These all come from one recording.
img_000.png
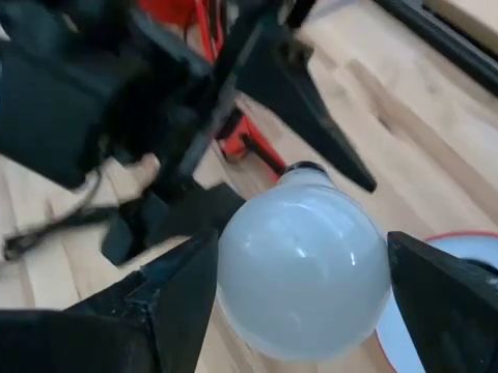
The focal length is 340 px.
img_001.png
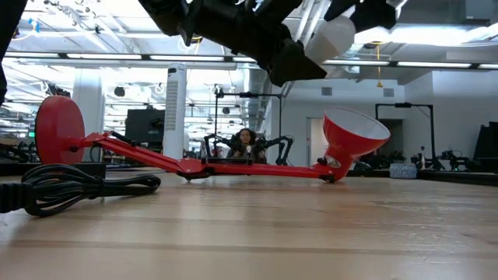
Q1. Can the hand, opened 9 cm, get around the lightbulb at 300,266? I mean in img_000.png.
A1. yes

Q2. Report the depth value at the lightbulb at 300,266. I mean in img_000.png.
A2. about 10.3 cm

